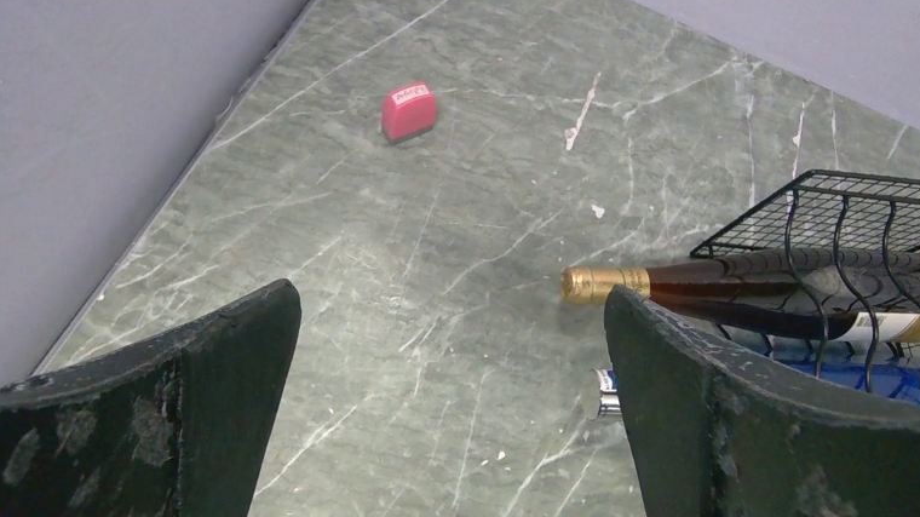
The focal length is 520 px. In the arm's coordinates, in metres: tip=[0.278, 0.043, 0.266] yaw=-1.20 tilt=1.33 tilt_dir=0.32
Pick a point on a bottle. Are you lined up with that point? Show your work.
Bottle: at (735, 289)
Spot straight below the gripper: (394, 399)
Gap right in the picture ≈ 0.245 m
Gap up in the picture ≈ 0.079 m
Picture right, in the arm's axes = (cos(yaw), sin(yaw)) = (cos(-1.20), sin(-1.20)) = (0.362, -0.932)
Picture up, in the arm's axes = (-sin(yaw), cos(yaw)) = (0.932, 0.362)
Move = gap right × picture right + gap up × picture up = 0.245 × (0.362, -0.932) + 0.079 × (0.932, 0.362) = (0.162, -0.200) m
Goal = tip + move = (0.278, 0.043) + (0.162, -0.200) = (0.440, -0.157) m
Length of the move = √(0.162² + (-0.200)²) = 0.257 m
Lined up (within 0.02 m)? 0.257 ≥ 0.02, so no
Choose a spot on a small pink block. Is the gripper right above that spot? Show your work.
Small pink block: at (407, 114)
Spot straight below the gripper: (394, 399)
Gap right in the picture ≈ -0.008 m (measured in the arm's xy plane; from this camera angle, the point appears right of the landing spot)
Gap up in the picture ≈ 0.217 m
Picture right, in the arm's axes = (cos(yaw), sin(yaw)) = (cos(-1.20), sin(-1.20)) = (0.362, -0.932)
Picture up, in the arm's axes = (-sin(yaw), cos(yaw)) = (0.932, 0.362)
Move = gap right × picture right + gap up × picture up = -0.008 × (0.362, -0.932) + 0.217 × (0.932, 0.362) = (0.199, 0.086) m
Goal = tip + move = (0.278, 0.043) + (0.199, 0.086) = (0.477, 0.129) m
Length of the move = √(0.199² + 0.086²) = 0.217 m
Lined up (within 0.02 m)? 0.217 ≥ 0.02, so no
